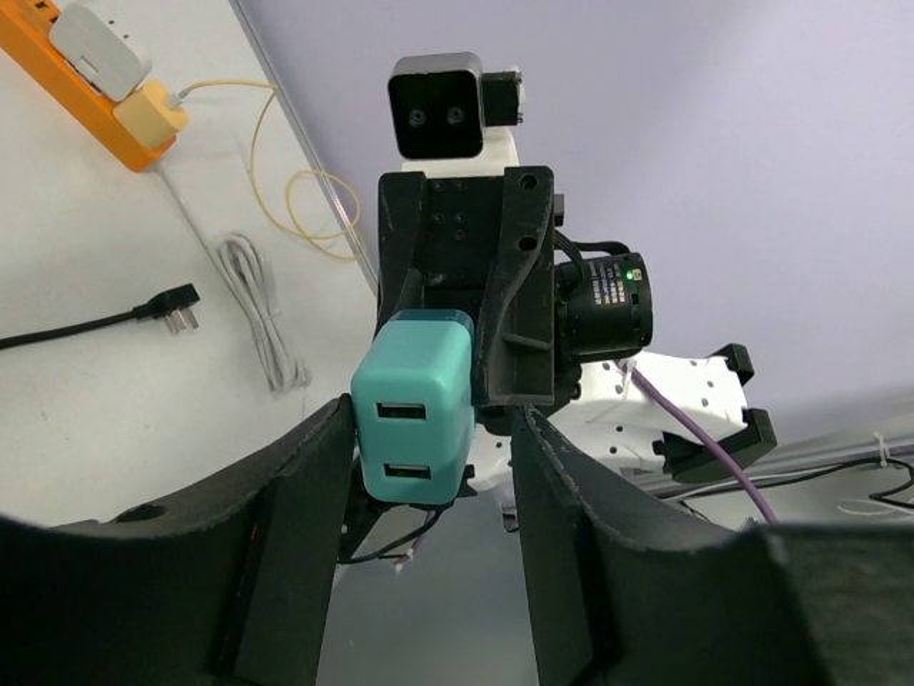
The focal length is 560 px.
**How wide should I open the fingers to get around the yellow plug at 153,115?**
5.1 cm.

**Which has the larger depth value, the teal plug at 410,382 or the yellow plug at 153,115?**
The yellow plug.

